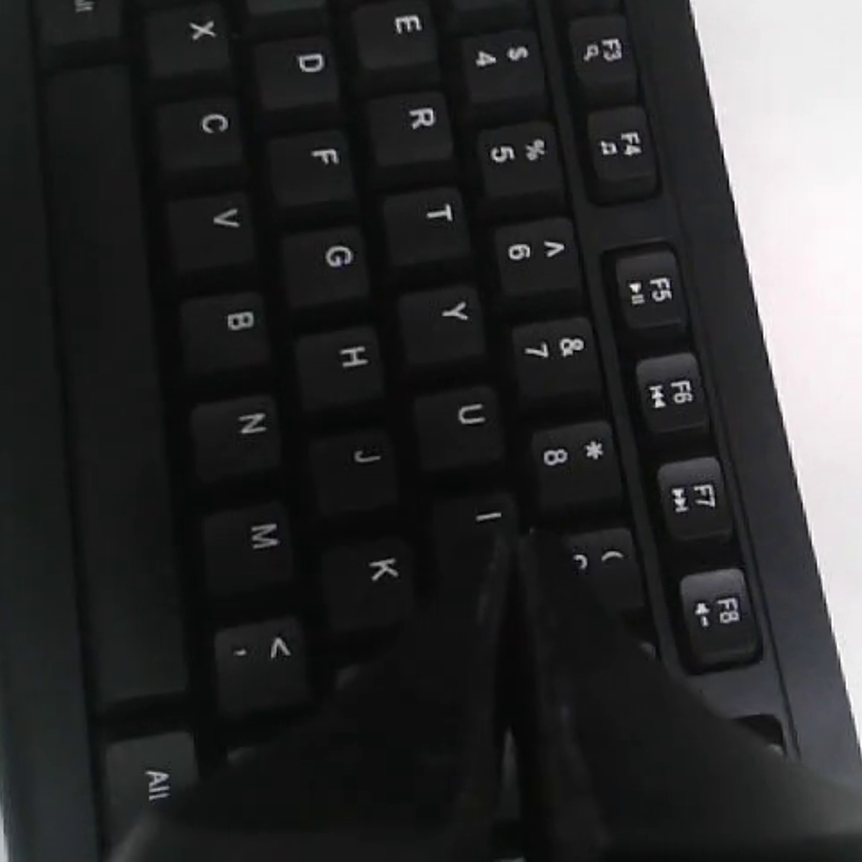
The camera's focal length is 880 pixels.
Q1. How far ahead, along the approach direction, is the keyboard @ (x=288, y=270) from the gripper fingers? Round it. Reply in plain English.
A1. Along where the gripper points, the separation between its tips and the keyboard is 0.05 m.

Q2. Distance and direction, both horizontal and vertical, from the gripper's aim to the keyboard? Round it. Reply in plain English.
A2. The end effector points straight at the keyboard after shifting 0.04 m left and 0.04 m up.

